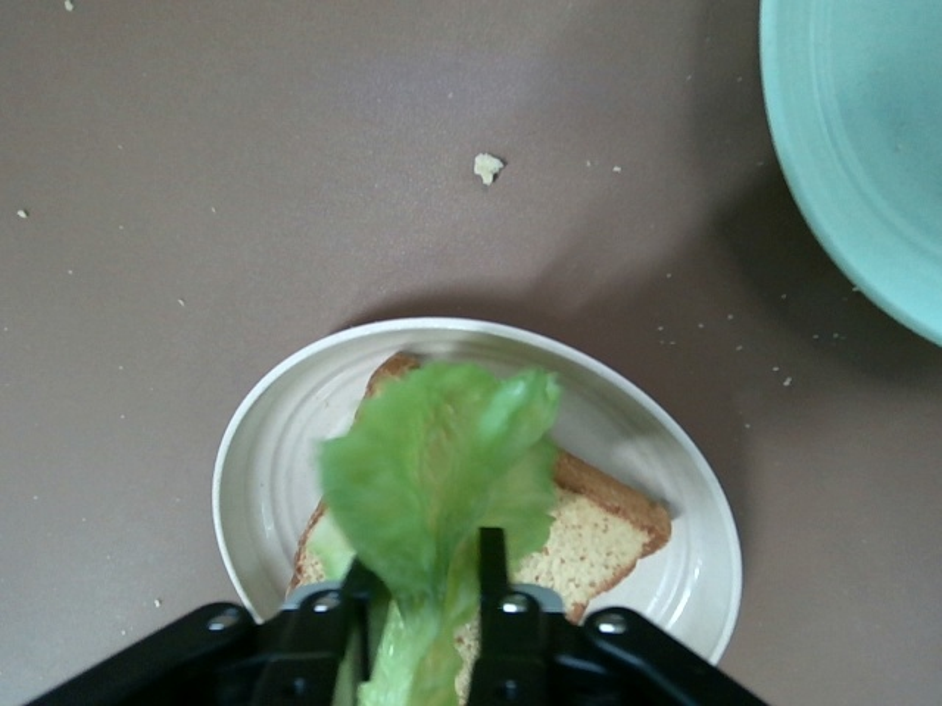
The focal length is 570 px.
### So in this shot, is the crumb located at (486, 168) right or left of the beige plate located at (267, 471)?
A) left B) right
B)

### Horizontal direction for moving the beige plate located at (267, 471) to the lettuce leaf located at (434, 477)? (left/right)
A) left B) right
B)

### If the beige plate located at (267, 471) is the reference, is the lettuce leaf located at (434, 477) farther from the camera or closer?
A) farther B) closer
B)

